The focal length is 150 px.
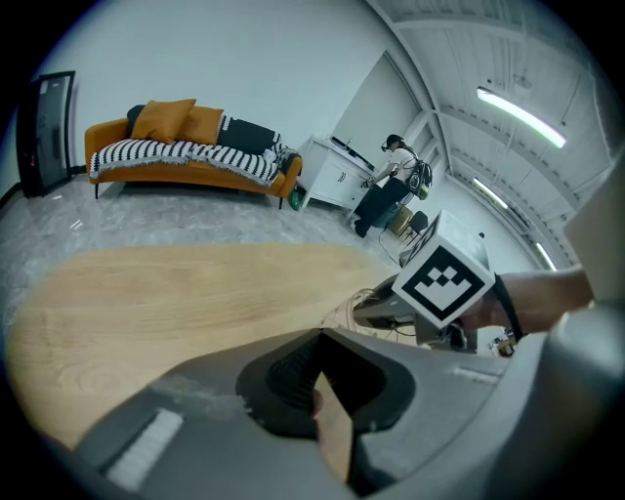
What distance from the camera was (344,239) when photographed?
1.66m

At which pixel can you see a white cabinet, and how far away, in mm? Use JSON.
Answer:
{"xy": [337, 171], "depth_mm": 1598}

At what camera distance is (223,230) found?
900 mm

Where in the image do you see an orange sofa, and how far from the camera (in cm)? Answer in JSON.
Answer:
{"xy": [187, 174], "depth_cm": 76.5}

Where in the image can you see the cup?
(354,308)

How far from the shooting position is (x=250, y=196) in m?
1.38

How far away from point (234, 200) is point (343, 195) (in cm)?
137.3

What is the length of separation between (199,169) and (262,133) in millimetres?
862

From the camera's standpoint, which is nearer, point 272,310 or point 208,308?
point 208,308

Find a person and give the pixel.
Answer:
(391, 187)

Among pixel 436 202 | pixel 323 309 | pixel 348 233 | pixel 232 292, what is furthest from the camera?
pixel 436 202

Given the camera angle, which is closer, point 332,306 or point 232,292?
point 232,292

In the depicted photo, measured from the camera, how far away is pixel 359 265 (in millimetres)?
469

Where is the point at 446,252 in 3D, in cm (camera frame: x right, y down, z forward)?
(9.5, 0.0, 8.6)

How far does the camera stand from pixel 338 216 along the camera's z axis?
2.17 m

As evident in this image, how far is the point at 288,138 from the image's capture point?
1472 millimetres

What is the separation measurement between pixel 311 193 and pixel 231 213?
948 millimetres

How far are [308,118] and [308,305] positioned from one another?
6.597 feet

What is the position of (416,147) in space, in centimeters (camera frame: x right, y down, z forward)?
(235.4, -243.0, 261.7)

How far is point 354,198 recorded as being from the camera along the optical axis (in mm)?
2081

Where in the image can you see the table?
[177, 304]

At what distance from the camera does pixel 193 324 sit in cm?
15.3
